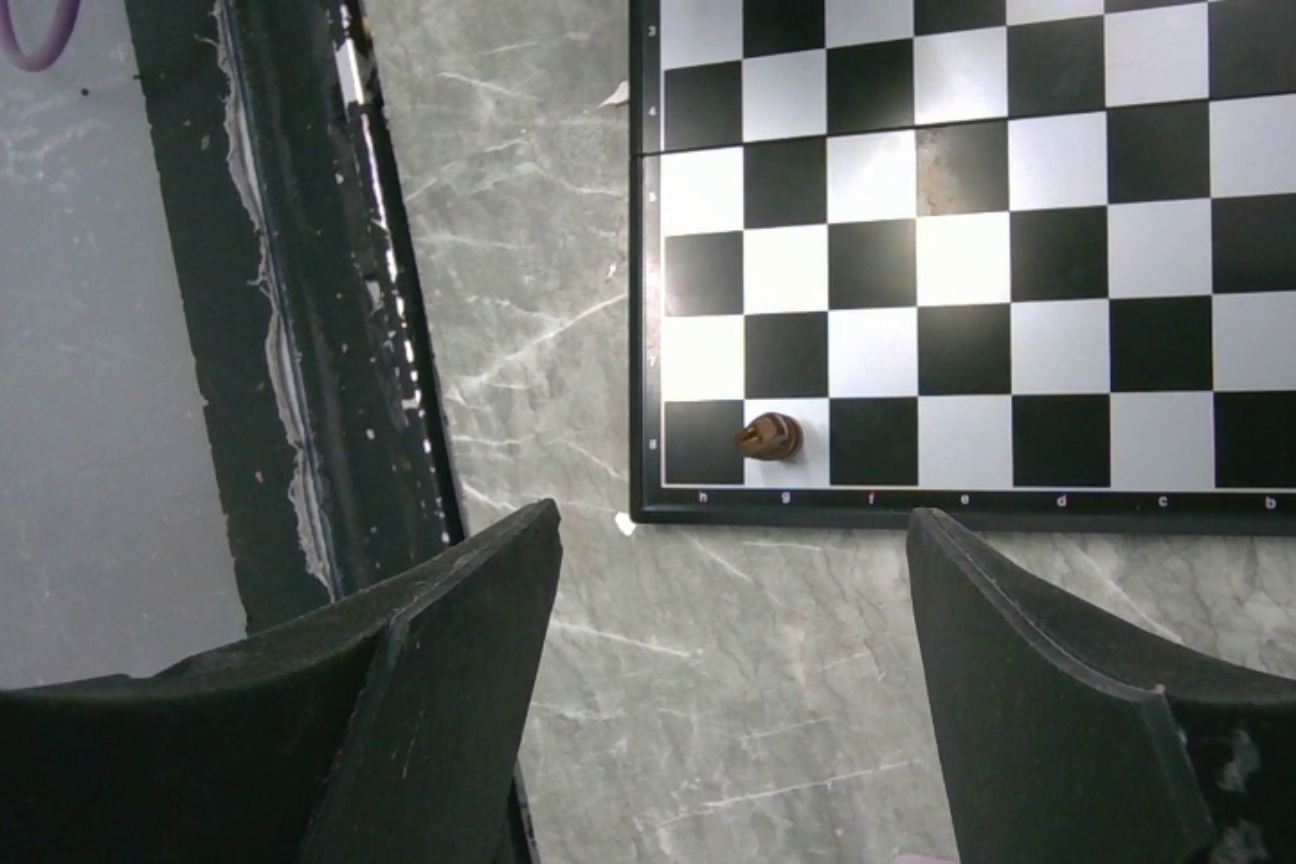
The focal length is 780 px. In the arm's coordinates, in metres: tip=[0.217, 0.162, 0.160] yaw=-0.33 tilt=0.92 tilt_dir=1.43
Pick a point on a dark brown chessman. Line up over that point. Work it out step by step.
Dark brown chessman: at (769, 441)
Spot straight below the gripper: (837, 489)
Error right in the image ≈ -0.017 m
Error up in the image ≈ 0.016 m
Image right, in the arm's axes = (cos(yaw), sin(yaw)) = (cos(-0.33), sin(-0.33)) = (0.946, -0.324)
Image up, in the arm's axes = (-sin(yaw), cos(yaw)) = (0.324, 0.946)
Move = error right * image right + error up * image up = -0.017 * (0.946, -0.324) + 0.016 * (0.324, 0.946) = (-0.011, 0.021) m
Target = tip + move = (0.217, 0.162) + (-0.011, 0.021) = (0.206, 0.183) m
Length of the move = sqrt((-0.011)^2 + 0.021^2) = 0.024 m
Lined up already (within 0.02 m)? 0.024 >= 0.02, so no
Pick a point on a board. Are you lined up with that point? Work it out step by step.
Board: at (1061, 238)
Spot straight below the gripper: (837, 489)
Error right in the image ≈ 0.076 m
Error up in the image ≈ 0.085 m
Image right, in the arm's axes = (cos(yaw), sin(yaw)) = (cos(-0.33), sin(-0.33)) = (0.946, -0.324)
Image up, in the arm's axes = (-sin(yaw), cos(yaw)) = (0.324, 0.946)
Move = error right * image right + error up * image up = 0.076 * (0.946, -0.324) + 0.085 * (0.324, 0.946) = (0.099, 0.056) m
Target = tip + move = (0.217, 0.162) + (0.099, 0.056) = (0.316, 0.218) m
Length of the move = sqrt(0.099^2 + 0.056^2) = 0.114 m
Lined up (within 0.02 m)? 0.114 >= 0.02, so no
